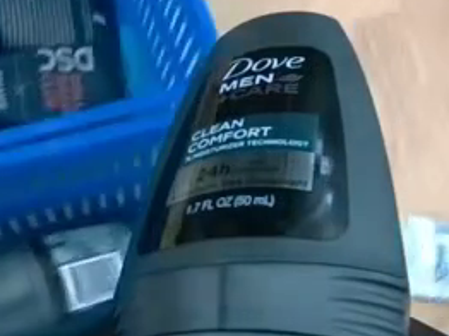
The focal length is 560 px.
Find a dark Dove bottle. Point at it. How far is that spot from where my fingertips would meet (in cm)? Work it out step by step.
Where the fingertips would meet: pixel (244, 327), depth: about 10.9 cm
Dark Dove bottle: pixel (261, 264), depth: about 7.6 cm
Ahead = object depth - fingertip depth = 7.6 - 10.9 = -3.3 cm
Right of the fingertips: about -0.1 cm
Down from the fingertips: about -1.4 cm
Straight-line distance = sqrt(ahead^2 + right^2 + down^2) = sqrt((-3.3)^2 + (-0.1)^2 + (-1.4)^2) = 3.6 cm
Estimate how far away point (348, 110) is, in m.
0.093
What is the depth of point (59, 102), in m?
0.228
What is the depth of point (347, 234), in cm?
8.0
